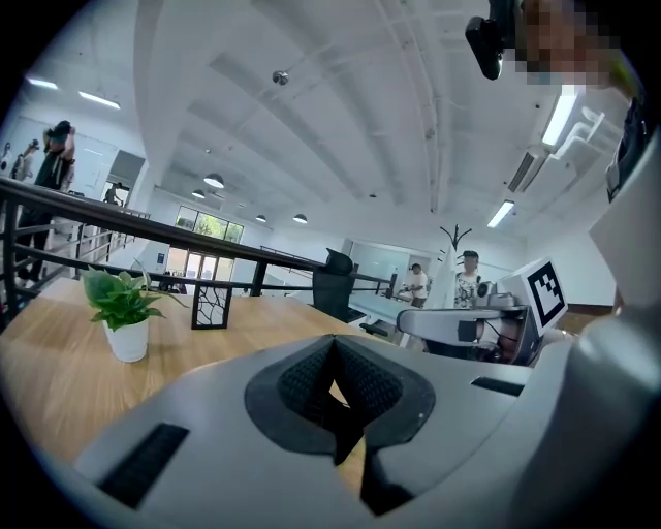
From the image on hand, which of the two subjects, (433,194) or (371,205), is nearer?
(433,194)

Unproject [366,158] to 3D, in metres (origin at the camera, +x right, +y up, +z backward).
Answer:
(0.846, 2.427, -3.300)

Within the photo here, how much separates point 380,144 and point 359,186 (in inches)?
76.51

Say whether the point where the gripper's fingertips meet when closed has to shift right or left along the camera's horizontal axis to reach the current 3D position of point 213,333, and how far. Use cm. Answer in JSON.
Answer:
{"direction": "left", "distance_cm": 35.6}

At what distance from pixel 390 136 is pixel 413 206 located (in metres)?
2.65

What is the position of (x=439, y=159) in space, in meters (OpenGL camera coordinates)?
(2.007, 1.854, -2.235)

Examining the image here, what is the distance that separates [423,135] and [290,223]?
5558 mm

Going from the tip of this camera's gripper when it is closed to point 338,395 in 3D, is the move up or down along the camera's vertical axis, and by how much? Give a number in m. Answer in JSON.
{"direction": "down", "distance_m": 0.260}

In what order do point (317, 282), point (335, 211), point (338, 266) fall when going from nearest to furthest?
point (317, 282), point (338, 266), point (335, 211)

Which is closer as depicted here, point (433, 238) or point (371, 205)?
point (433, 238)

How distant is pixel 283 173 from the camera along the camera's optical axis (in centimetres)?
443.3

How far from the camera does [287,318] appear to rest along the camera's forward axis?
66.3cm

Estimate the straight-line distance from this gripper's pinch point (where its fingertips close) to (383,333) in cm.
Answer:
124.6

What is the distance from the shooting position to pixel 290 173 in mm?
4327

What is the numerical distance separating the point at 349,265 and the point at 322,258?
4314 millimetres

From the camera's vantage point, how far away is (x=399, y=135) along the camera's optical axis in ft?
7.58

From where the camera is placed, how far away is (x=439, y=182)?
282.6cm

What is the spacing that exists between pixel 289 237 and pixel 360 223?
9.634 feet

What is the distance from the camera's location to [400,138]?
7.789 ft

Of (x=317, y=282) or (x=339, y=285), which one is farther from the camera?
(x=339, y=285)

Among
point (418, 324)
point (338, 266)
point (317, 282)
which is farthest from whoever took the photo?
point (338, 266)

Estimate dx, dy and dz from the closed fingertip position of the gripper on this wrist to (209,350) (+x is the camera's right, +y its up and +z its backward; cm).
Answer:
(-31.1, -17.4, -18.7)

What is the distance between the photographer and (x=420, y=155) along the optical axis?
100.81 inches

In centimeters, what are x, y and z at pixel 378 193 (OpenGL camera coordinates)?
(153.3, 212.7, -466.9)

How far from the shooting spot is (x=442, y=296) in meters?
1.08

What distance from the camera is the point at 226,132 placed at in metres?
2.73

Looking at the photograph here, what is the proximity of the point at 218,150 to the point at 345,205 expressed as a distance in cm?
449.2
